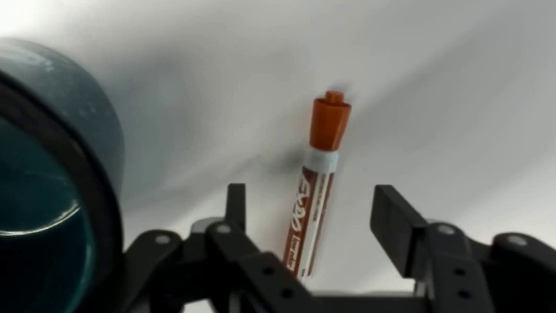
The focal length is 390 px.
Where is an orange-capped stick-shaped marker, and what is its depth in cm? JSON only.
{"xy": [317, 183], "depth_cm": 21.2}
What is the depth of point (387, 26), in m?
0.203
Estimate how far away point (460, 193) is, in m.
0.251
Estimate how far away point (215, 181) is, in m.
0.210
